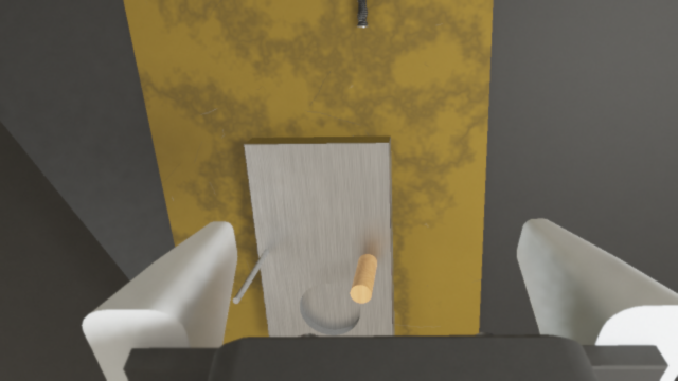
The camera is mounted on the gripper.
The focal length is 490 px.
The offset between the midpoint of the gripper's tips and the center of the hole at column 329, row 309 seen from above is 17.6 cm.
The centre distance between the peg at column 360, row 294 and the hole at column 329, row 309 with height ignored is 5.6 cm.
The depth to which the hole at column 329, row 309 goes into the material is 0.8 cm.
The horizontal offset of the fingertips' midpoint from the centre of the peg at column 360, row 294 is 12.3 cm.
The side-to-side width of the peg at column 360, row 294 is 1.5 cm.
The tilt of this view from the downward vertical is 24°.
